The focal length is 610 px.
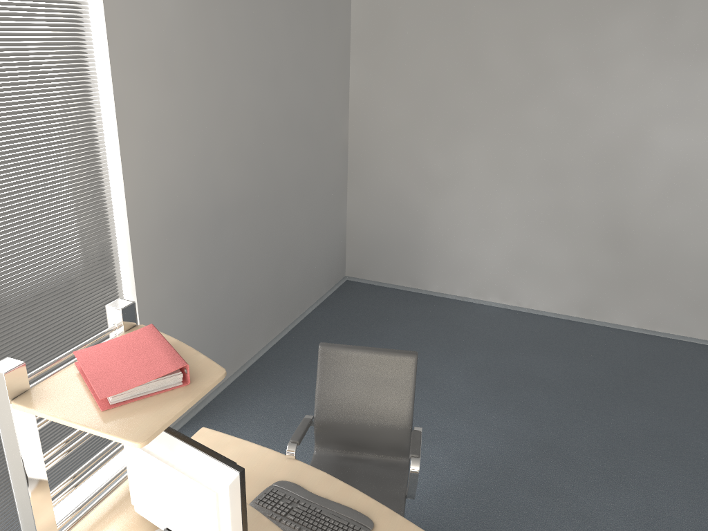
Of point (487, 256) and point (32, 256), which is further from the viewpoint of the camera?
point (487, 256)

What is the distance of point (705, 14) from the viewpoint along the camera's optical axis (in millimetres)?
4601

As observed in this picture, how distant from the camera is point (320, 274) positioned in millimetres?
5905

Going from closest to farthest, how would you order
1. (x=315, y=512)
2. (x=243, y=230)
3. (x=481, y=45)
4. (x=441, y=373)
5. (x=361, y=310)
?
(x=315, y=512)
(x=243, y=230)
(x=441, y=373)
(x=481, y=45)
(x=361, y=310)

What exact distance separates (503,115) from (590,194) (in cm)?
103

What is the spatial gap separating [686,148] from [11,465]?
5.07 metres

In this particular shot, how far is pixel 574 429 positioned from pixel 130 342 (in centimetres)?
322

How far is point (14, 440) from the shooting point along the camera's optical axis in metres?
1.82

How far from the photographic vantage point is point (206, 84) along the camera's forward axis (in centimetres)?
378

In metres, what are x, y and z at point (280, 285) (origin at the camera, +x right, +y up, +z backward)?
(-0.62, -0.17, -5.15)

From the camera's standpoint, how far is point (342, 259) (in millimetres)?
6386

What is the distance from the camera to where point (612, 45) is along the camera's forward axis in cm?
490

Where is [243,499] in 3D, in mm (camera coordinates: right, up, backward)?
(-323, -686, -1797)

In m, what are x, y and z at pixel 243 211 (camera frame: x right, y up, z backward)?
(-0.80, 0.39, -4.41)

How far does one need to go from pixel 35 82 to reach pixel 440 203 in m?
3.87

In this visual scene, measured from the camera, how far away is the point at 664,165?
5037 mm

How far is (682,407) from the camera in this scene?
4429mm

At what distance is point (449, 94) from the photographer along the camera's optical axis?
551 centimetres

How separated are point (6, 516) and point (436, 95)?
449 cm

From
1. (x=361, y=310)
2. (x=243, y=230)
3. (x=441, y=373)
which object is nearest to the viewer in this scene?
(x=243, y=230)

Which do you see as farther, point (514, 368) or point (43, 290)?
point (514, 368)

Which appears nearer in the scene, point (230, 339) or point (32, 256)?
point (32, 256)

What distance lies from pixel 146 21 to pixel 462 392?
10.5 feet
